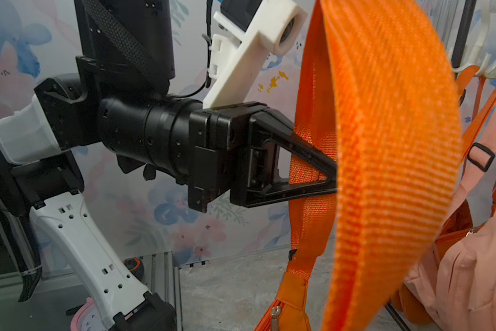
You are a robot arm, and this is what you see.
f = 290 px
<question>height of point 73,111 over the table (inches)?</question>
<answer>Approximately 17.4 inches.</answer>
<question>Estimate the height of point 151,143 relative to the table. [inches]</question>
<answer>Approximately 16.8 inches.</answer>
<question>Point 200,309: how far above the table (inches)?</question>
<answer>Approximately 0.0 inches.</answer>
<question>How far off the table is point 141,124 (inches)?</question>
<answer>Approximately 17.3 inches.</answer>
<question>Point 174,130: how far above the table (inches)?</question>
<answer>Approximately 17.2 inches.</answer>
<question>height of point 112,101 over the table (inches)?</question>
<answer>Approximately 17.7 inches.</answer>
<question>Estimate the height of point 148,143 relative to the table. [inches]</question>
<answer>Approximately 16.7 inches.</answer>
